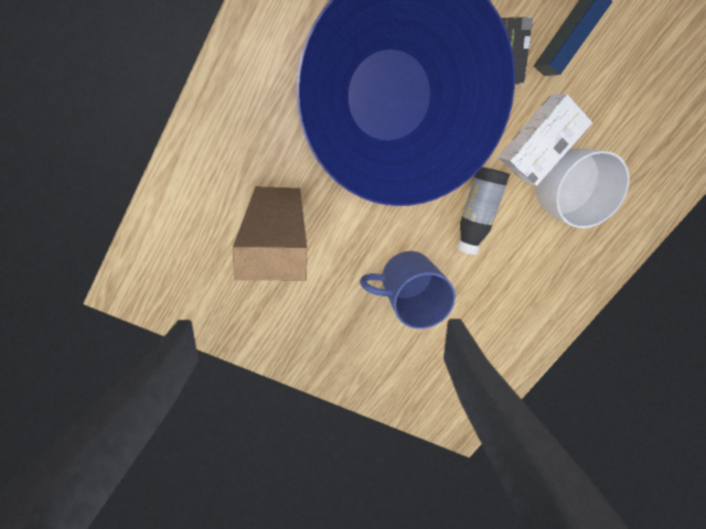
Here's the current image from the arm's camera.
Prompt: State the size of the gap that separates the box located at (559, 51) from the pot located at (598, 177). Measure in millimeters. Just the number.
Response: 105

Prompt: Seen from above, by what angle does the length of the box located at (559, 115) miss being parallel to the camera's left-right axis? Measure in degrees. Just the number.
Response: 52

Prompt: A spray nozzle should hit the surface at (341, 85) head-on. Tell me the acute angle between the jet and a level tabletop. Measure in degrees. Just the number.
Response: 40

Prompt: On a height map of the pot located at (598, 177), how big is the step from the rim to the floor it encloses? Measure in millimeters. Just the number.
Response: 53

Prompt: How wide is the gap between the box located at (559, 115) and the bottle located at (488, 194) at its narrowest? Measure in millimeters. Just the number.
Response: 10

